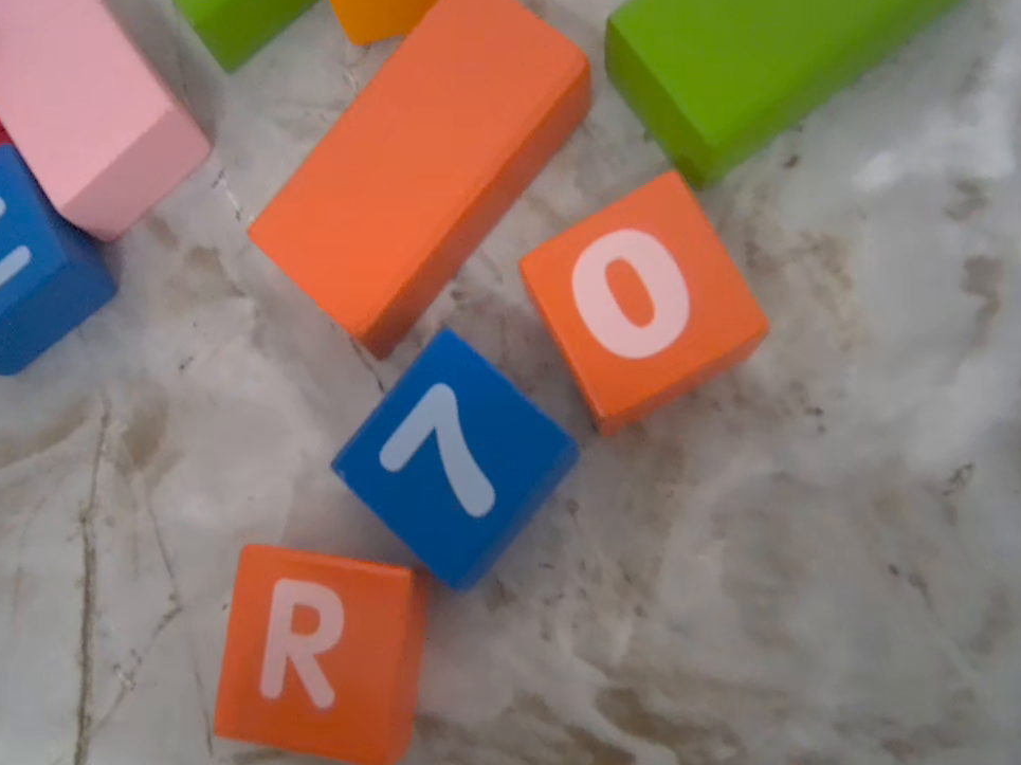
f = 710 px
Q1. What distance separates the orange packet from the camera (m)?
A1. not visible

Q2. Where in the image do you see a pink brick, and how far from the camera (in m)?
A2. (64, 66), 0.136 m

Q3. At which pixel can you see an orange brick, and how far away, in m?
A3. (418, 156), 0.121 m

